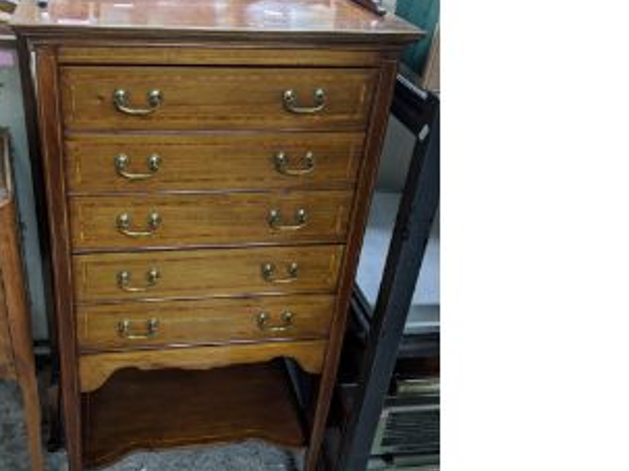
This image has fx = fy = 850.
**Question:** Is the undertier shelf nearer than 8.4 ft to the camera or not?
**Answer:** yes

**Question:** Less than 10 ft from the camera: is that where the black metal frame is?
**Answer:** yes

**Question:** Give me the range from the camera to the wooden music cabinet at (200,183). Answer in feet. Answer in a sentence.
**Answer:** It's about 4.3 ft away.

**Question:** Judging by depth only, is point (9,463) nearer to the viewer than the drawer front at (214,96)?
**Answer:** no

**Question:** What is the true 3D distance from the wooden music cabinet at (200,183) to the undertier shelf at (189,409) in feet? Answer in a sentence.
**Answer:** I get 2.2 ft.

